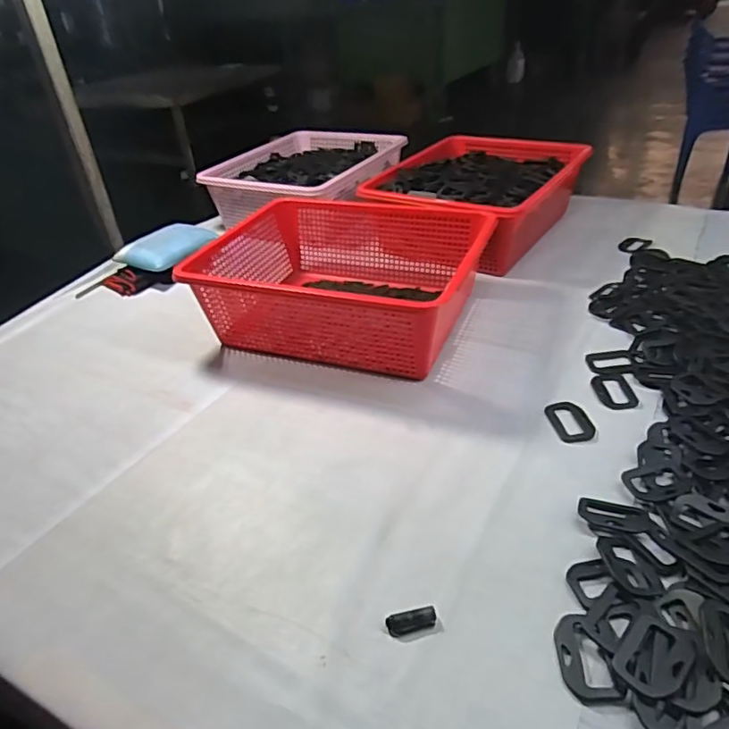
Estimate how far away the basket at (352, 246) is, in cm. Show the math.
Endpoints: (174, 268), (469, 297)
True span ≈ 43.9 cm
Span in pixels = √((469 - 174)² + (297 - 268)²) = 296 px
Focal length ≈ 560 px
Distance = focal length × true span / span in pixels = 560 × 43.9 / 296 = 83.1 cm
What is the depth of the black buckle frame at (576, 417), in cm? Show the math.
Endpoints: (557, 402), (584, 442)
True span ≈ 5.5 cm
Span in pixels = √((584 - 557)² + (442 - 402)²) = 48 px
Distance = focal length × true span / span in pixels = 560 × 5.5 / 48 = 64.2 cm
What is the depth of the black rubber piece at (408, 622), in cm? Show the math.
Endpoints: (386, 628), (436, 614)
True span ≈ 4.2 cm
Span in pixels = √((436 - 386)² + (628 - 614)²) = 52 px
Distance = focal length × true span / span in pixels = 560 × 4.2 / 52 = 45.2 cm
